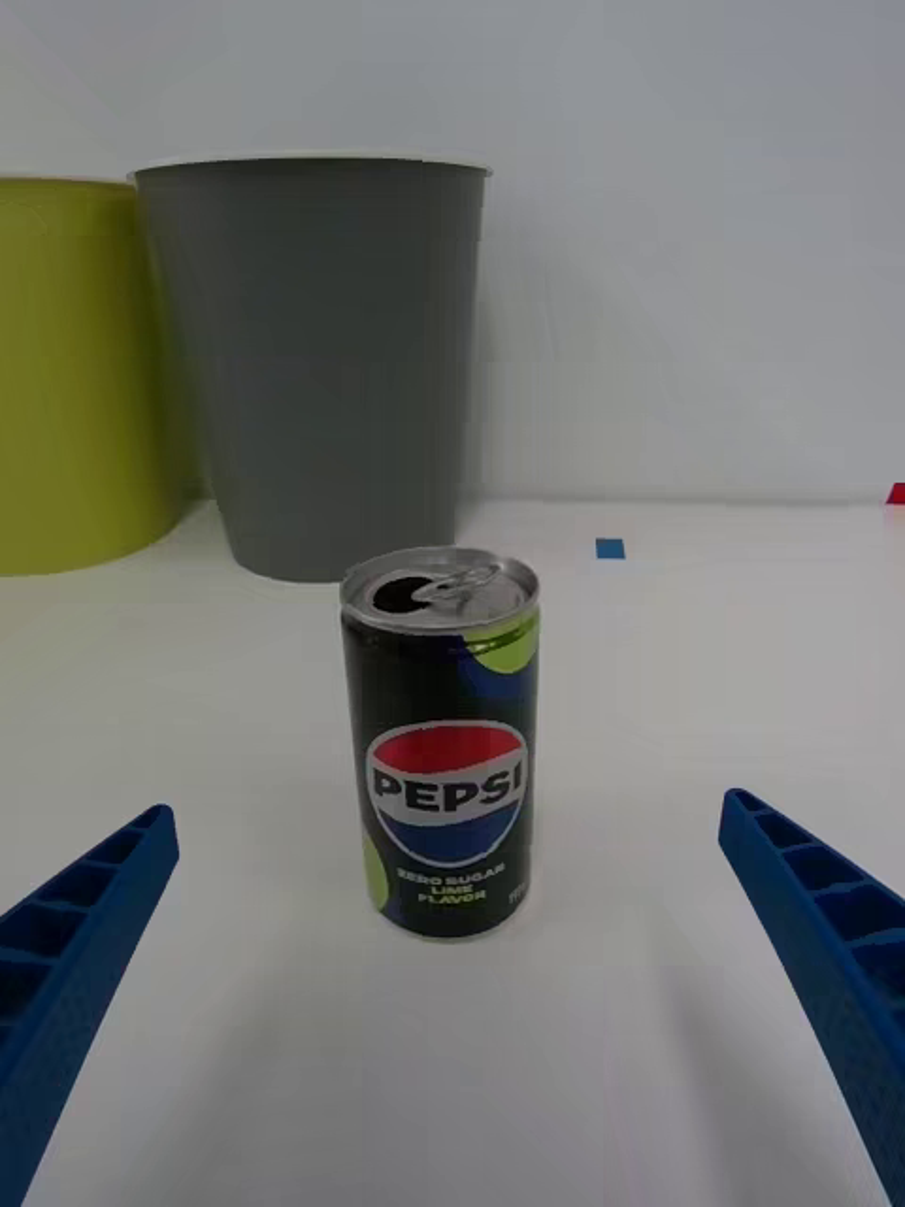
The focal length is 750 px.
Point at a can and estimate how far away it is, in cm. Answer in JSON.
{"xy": [442, 672], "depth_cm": 17.6}
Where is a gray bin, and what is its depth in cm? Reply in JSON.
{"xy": [329, 349], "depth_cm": 39.4}
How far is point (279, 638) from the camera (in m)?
0.39
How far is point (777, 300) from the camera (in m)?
0.52
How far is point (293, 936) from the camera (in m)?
0.22
